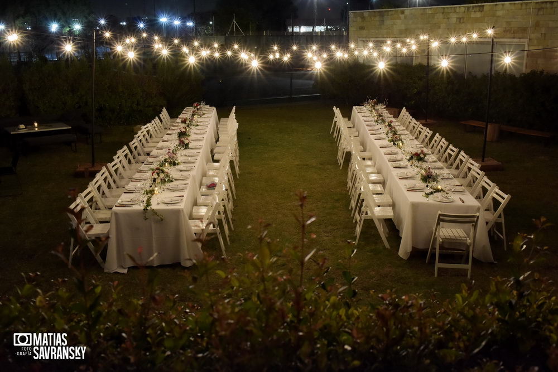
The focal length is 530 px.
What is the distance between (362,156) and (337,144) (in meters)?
2.79

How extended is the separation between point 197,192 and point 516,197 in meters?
5.65

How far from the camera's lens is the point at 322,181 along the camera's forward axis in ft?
34.2

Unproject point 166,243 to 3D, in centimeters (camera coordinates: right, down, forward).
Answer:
(-145, 74, 675)

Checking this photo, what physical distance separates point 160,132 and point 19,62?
6.93 m

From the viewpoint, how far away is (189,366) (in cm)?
261

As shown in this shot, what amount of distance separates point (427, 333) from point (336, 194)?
6827mm

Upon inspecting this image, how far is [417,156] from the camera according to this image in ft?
28.2

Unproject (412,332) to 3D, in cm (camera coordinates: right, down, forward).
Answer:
(71, 79, 282)

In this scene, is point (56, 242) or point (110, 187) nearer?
point (56, 242)

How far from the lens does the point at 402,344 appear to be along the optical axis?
2.77 meters

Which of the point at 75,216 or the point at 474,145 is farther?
the point at 474,145

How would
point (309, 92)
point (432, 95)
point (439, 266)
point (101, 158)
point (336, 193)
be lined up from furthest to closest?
point (309, 92) > point (432, 95) > point (101, 158) > point (336, 193) > point (439, 266)

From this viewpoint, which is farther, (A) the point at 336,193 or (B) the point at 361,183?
(A) the point at 336,193

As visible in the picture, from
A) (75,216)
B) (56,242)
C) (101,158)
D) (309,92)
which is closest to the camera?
(75,216)

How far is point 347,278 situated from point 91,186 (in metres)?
5.51

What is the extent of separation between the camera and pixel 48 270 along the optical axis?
22.0 feet

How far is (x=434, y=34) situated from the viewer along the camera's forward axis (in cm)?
1953

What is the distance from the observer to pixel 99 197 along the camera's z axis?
7.57 m

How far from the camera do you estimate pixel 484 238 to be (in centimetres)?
675

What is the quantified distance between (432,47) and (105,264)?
1635 centimetres

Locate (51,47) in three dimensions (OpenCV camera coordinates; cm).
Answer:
(-1867, -1141, 4312)

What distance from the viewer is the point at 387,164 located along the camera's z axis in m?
8.95
